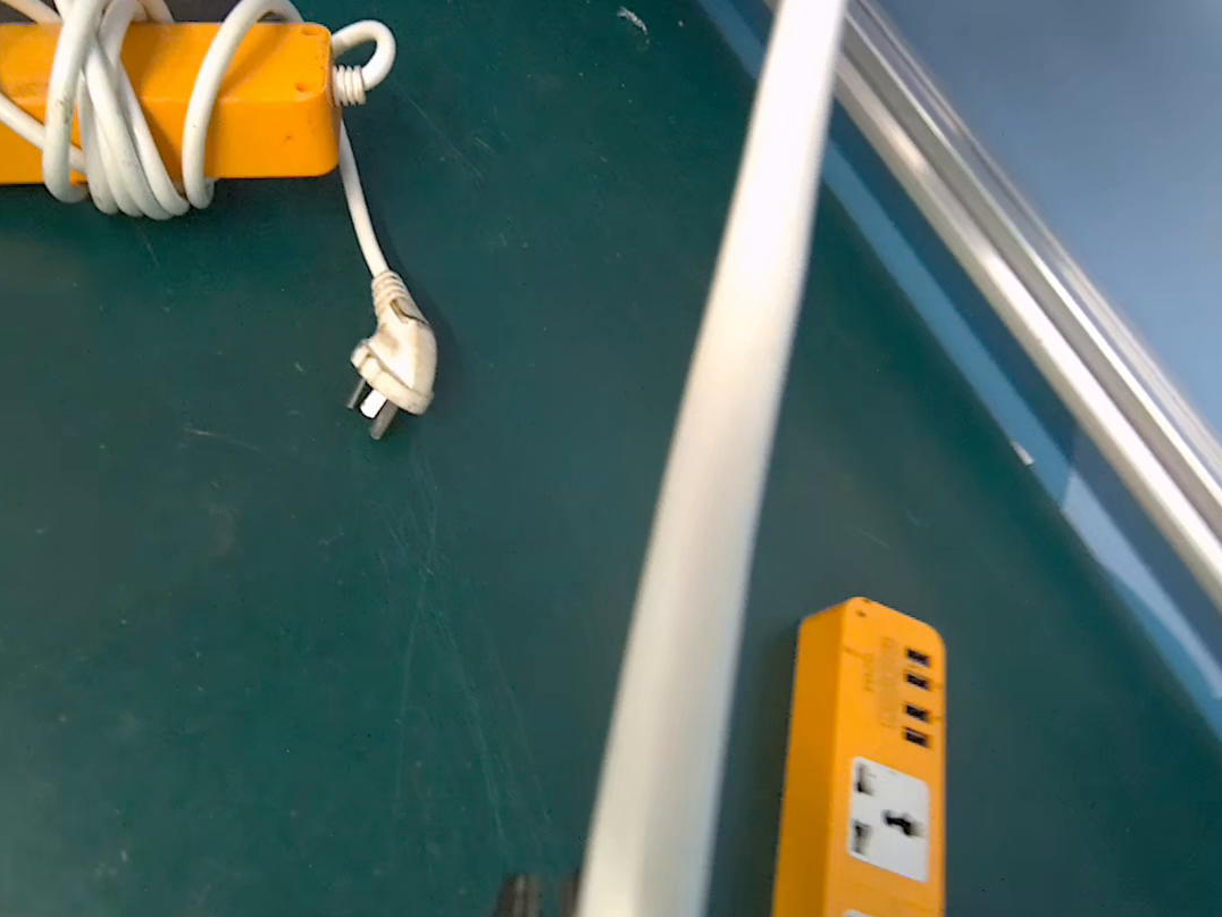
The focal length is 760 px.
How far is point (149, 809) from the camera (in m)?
0.245
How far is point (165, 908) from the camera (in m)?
0.236
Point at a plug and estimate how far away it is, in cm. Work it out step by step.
Pixel: (394, 358)
Edge pixels: (354, 351), (435, 359)
Span in the image = √((435 - 354)² + (359 - 351)²) = 81 px
Physical span ≈ 3.3 cm
Distance from the camera = focal length · physical span / span in the image = 760 · 3.3 / 81 = 31.0 cm
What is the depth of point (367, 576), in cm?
29.6
